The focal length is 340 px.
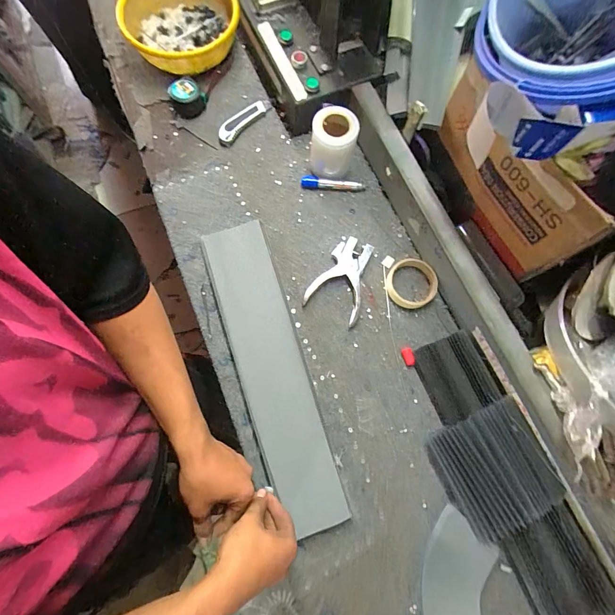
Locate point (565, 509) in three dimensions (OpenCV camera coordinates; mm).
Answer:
(365, 286, 482)

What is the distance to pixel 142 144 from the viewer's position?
0.672 m

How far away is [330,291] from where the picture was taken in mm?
603

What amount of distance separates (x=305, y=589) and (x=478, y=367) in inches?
16.35

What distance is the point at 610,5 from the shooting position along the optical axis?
0.399 meters

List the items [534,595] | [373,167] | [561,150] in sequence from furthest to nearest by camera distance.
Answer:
[373,167], [534,595], [561,150]

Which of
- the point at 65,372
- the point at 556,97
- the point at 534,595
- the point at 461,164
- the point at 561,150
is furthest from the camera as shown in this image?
the point at 461,164

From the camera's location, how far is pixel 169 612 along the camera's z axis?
12.74 inches

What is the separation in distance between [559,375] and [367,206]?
0.415 metres

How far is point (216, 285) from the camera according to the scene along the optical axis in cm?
59.4

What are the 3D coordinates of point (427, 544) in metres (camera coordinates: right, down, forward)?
(0.176, 0.348, 0.501)

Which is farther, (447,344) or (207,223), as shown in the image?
(207,223)

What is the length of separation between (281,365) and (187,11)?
2.692 ft

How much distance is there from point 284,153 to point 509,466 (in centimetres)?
66.3

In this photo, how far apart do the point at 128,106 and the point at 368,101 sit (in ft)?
1.622

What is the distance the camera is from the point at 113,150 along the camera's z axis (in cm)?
180.3

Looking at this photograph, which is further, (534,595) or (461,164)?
(461,164)

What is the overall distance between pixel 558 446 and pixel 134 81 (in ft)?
3.372

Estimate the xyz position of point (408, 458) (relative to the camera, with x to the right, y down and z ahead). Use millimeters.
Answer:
(158, 236, 532)

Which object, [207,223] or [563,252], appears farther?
[207,223]

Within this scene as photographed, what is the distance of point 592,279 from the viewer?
1.453ft

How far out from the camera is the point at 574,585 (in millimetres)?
446

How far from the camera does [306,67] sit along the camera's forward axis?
0.649 metres
